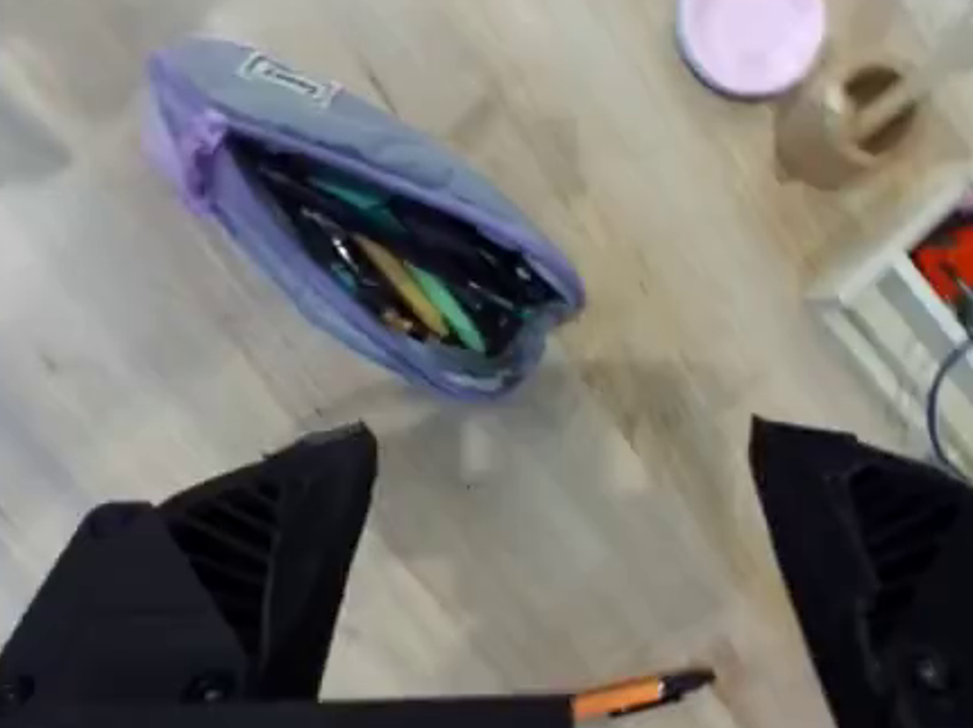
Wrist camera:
- Does a 4 centimeters opening suffice to grasp the lavender bag across its width? Reply YES or NO.
- NO
- How long is the lavender bag in reality? A rough figure will do.
- 21 centimeters
